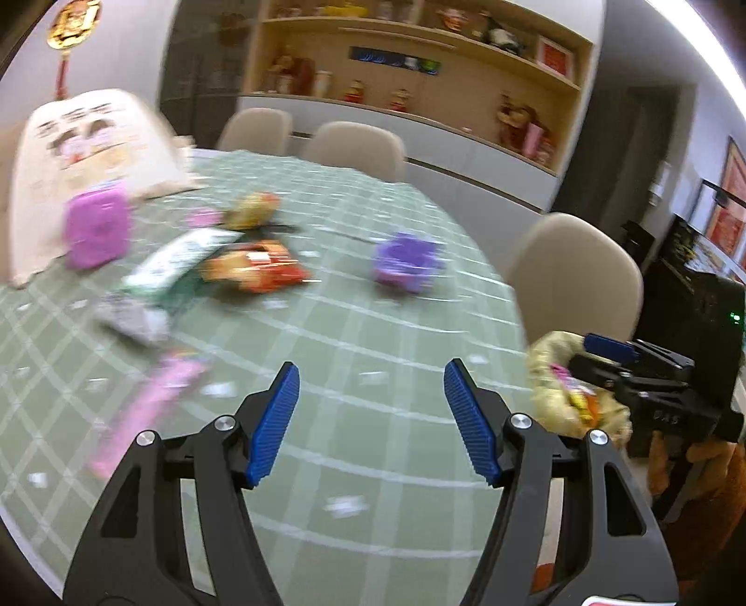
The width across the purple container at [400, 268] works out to 6.5 cm.
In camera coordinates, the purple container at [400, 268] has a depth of 28.5 cm.
